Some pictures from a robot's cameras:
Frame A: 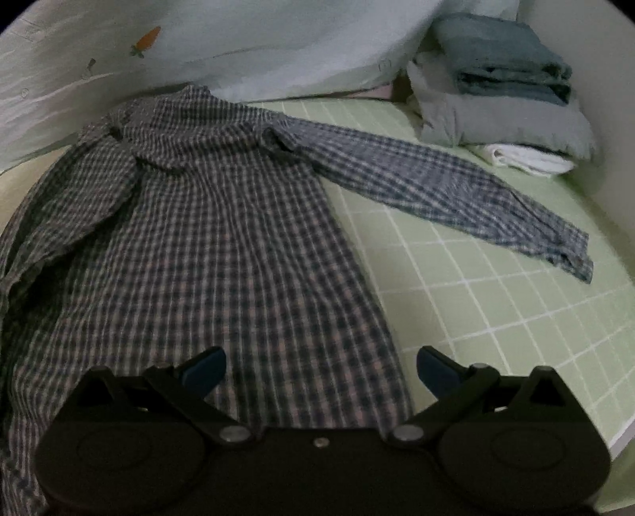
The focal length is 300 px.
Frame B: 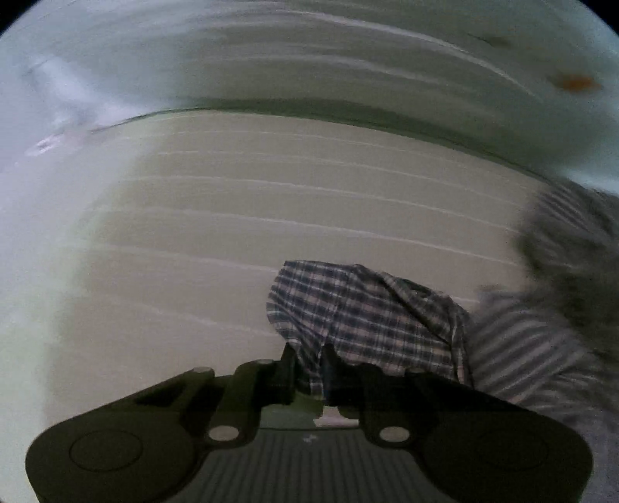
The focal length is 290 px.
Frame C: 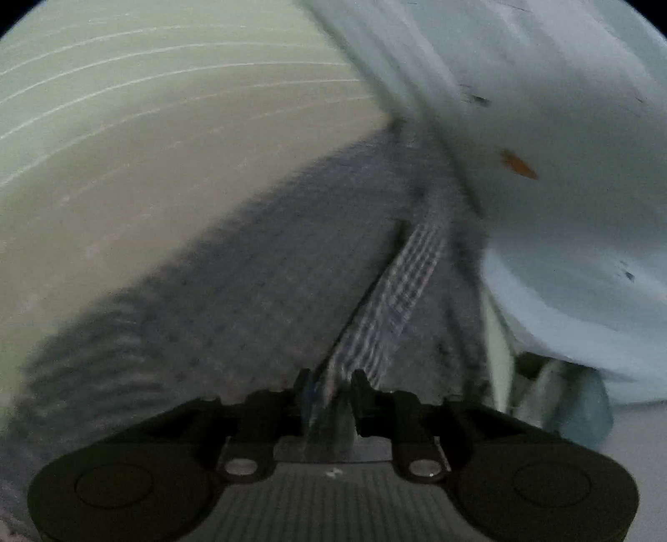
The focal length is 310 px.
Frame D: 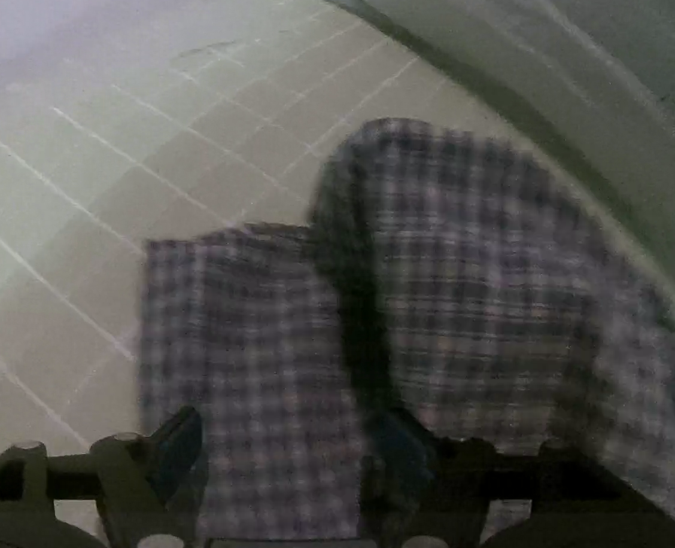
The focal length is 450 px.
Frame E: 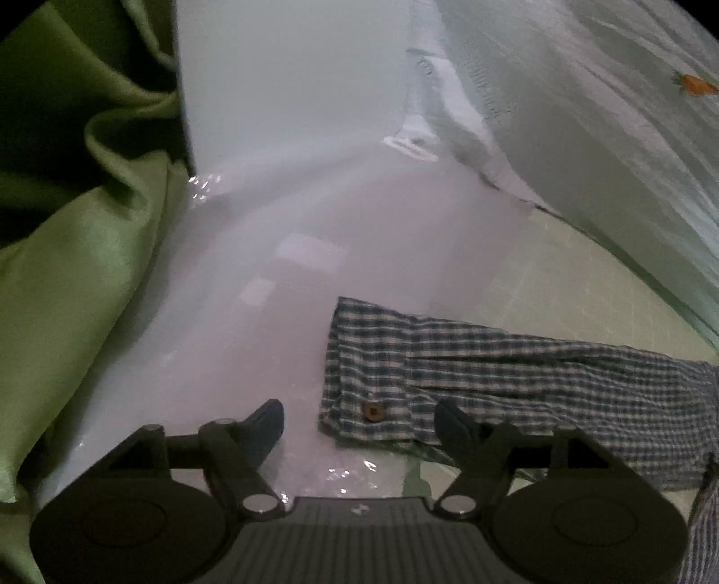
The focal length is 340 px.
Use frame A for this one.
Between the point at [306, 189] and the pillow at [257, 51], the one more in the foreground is the point at [306, 189].
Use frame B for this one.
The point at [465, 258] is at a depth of twenty centimetres.
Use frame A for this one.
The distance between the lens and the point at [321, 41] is thirty-seven centimetres.
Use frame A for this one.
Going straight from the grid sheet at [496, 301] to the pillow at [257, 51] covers forty-eight centimetres.
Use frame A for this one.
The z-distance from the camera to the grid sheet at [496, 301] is twenty centimetres.
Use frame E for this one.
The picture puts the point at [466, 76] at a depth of thirty-eight centimetres.
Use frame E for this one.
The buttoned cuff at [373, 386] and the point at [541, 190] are forty-two centimetres apart.
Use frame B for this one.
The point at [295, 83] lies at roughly twenty-eight centimetres from the camera.
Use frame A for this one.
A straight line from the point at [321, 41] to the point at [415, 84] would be seventeen centimetres long.
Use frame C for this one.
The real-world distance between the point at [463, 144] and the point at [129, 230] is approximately forty-eight centimetres.
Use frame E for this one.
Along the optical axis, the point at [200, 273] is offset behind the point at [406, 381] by five centimetres.
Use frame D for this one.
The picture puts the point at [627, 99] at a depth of thirty-two centimetres.
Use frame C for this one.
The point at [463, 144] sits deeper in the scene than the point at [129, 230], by twenty-eight centimetres.
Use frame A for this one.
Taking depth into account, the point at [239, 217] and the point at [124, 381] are eighteen centimetres apart.
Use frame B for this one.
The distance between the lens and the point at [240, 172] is twenty-four centimetres.
